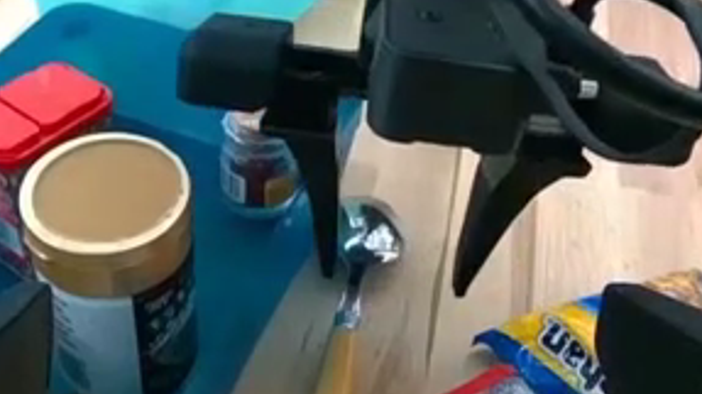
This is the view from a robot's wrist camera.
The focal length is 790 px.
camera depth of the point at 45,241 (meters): 0.244
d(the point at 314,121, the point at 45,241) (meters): 0.109
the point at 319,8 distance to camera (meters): 0.570
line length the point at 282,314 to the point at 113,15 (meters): 0.195
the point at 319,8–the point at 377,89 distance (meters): 0.351
